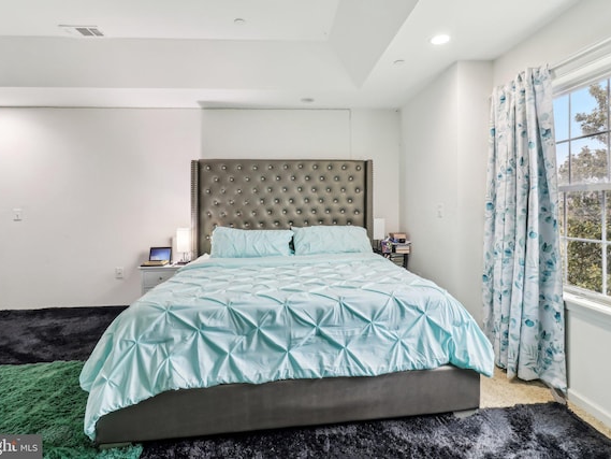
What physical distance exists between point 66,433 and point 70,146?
3032 mm

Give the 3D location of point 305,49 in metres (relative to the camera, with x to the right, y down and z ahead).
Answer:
(0.00, -1.63, 3.09)

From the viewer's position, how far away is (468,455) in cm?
152

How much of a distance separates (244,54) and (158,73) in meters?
0.79

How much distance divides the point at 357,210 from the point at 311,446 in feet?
8.37

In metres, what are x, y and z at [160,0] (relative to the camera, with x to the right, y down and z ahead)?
(-1.03, -1.63, 2.44)

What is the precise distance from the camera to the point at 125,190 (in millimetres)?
3712

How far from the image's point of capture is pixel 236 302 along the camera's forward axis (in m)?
1.73

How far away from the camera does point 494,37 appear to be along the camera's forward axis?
224 cm

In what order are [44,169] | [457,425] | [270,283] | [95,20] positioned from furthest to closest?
[44,169]
[95,20]
[270,283]
[457,425]

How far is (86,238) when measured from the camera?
372 centimetres

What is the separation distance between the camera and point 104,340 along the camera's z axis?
1691 mm

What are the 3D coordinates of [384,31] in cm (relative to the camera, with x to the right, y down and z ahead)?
(53, -132, 225)

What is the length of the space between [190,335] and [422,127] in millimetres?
2763

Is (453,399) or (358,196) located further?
(358,196)

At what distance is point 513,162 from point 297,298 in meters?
1.69

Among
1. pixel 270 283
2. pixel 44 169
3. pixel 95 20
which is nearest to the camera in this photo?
pixel 270 283

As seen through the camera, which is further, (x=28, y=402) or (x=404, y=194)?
(x=404, y=194)

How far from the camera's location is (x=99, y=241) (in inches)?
146

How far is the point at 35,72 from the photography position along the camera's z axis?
301cm

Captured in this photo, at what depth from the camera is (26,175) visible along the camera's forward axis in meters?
3.66

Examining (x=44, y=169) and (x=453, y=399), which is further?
(x=44, y=169)

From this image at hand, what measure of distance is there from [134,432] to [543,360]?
234 centimetres
